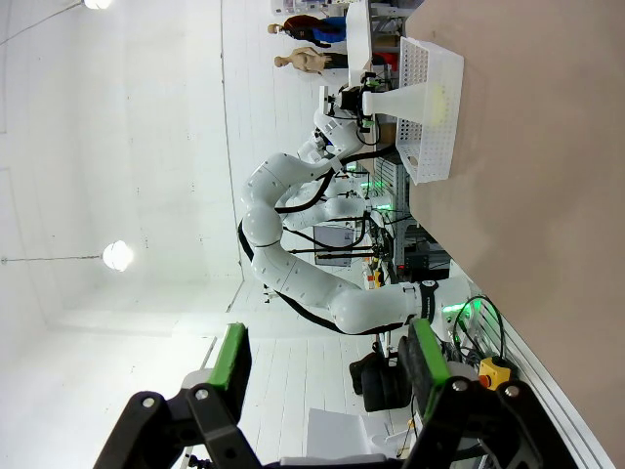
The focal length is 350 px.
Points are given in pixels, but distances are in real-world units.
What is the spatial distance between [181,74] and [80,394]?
402.6 centimetres

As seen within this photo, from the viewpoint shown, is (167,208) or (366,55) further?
(167,208)

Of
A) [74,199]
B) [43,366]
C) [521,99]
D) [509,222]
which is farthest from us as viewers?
[74,199]

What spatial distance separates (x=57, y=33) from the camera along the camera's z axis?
130.29 inches

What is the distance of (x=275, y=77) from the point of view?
4.35 m

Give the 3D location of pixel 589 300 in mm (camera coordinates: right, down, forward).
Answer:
(290, 66, 289)

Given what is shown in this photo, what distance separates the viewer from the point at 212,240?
490.1 centimetres

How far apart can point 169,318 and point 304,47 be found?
3.92 m

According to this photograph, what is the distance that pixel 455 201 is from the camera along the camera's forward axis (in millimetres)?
688

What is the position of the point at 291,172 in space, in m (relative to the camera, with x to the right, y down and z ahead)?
(-0.064, -0.172, 0.909)

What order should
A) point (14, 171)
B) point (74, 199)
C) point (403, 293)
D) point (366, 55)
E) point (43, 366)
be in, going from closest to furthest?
point (403, 293) → point (366, 55) → point (43, 366) → point (14, 171) → point (74, 199)

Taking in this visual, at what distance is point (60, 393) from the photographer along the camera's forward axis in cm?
254.4

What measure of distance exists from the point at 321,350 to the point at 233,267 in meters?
2.05

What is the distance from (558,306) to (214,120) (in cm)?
469.3

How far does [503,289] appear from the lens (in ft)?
1.62

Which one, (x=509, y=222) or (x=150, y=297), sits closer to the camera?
(x=509, y=222)

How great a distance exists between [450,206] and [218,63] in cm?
442.7

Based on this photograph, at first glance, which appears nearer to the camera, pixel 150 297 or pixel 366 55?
pixel 366 55

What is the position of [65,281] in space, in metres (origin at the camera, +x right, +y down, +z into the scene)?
(-3.485, 0.607, 4.024)

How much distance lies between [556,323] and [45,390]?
3.96 m

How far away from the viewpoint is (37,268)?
11.557ft

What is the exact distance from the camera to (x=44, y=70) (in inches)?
129.27

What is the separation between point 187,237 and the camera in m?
4.84
